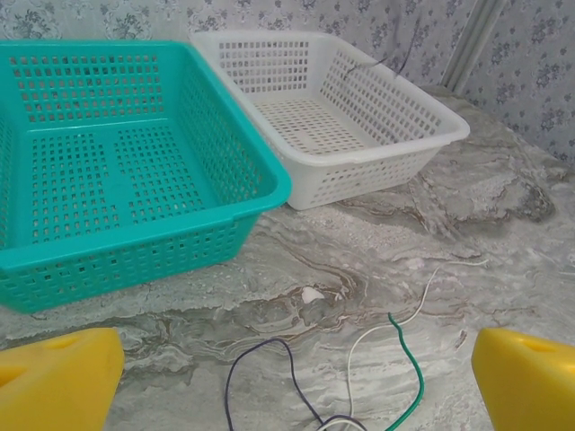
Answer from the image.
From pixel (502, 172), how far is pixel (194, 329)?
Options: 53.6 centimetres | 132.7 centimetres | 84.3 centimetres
53.6 centimetres
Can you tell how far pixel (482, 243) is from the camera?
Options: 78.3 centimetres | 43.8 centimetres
43.8 centimetres
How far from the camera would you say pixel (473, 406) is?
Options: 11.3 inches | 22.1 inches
11.3 inches
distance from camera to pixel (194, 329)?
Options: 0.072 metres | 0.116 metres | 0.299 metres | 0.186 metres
0.299 metres
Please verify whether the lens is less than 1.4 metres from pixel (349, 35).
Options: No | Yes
Yes
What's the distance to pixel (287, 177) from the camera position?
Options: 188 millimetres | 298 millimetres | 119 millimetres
298 millimetres
